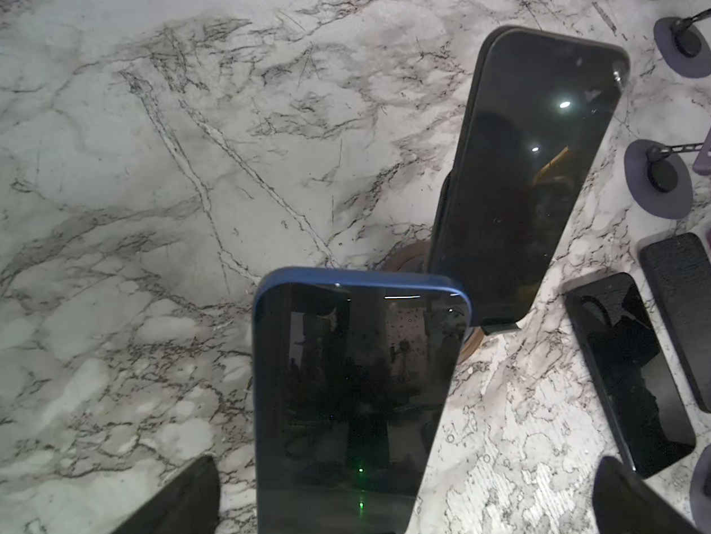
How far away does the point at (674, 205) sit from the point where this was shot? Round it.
From the viewpoint of this photo, the point at (674, 205) is 34 centimetres away.

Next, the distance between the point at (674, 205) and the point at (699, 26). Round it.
The point at (674, 205) and the point at (699, 26) are 25 centimetres apart.

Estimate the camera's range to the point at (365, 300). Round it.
Measured from the camera, the point at (365, 300) is 11 centimetres away.

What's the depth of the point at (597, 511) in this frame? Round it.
The point at (597, 511) has a depth from the camera of 9 centimetres.

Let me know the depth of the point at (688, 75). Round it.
The distance from the camera to the point at (688, 75) is 39 centimetres.

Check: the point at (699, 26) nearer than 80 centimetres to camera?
Yep.

